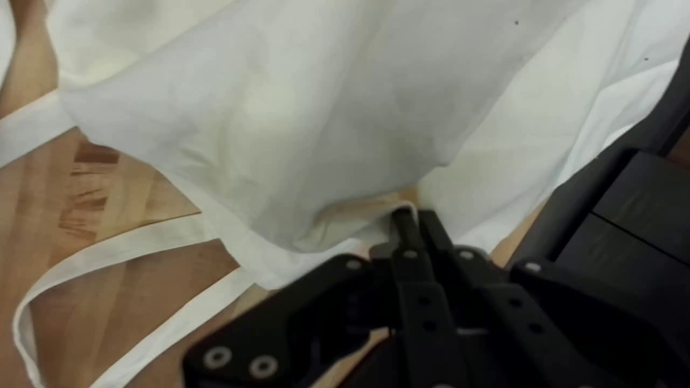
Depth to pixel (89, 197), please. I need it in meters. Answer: 0.290 m
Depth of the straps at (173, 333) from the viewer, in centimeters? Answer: 37.1 cm
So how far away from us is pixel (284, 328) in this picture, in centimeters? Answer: 9.1 cm
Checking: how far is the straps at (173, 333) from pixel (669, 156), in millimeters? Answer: 2528 mm
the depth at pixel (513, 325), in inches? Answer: 3.4 in
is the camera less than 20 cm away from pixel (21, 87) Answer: No
